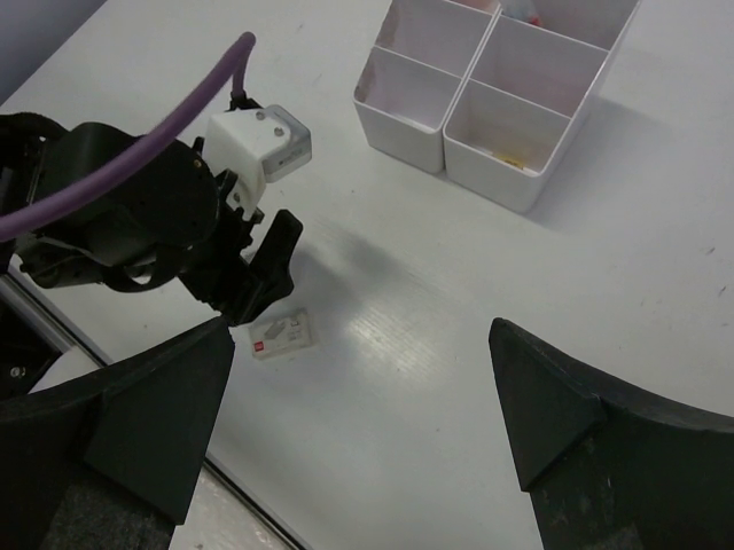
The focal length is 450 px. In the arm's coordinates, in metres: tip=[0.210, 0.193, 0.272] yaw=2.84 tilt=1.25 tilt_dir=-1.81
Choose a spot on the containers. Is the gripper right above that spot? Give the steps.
Containers: at (404, 126)
Spot straight below the gripper: (425, 401)
Gap right in the image ≈ -0.004 m
Gap up in the image ≈ 0.232 m
Image right, in the arm's axes = (cos(yaw), sin(yaw)) = (cos(2.84), sin(2.84)) = (-0.955, 0.297)
Image up, in the arm's axes = (-sin(yaw), cos(yaw)) = (-0.297, -0.955)
Move = gap right × image right + gap up × image up = -0.004 × (-0.955, 0.297) + 0.232 × (-0.297, -0.955) = (-0.065, -0.223) m
New position = tip + move = (0.210, 0.193) + (-0.065, -0.223) = (0.145, -0.030) m
Length of the move = √((-0.065)² + (-0.223)²) = 0.232 m
Lined up (within 0.02 m)? 0.232 ≥ 0.02, so no
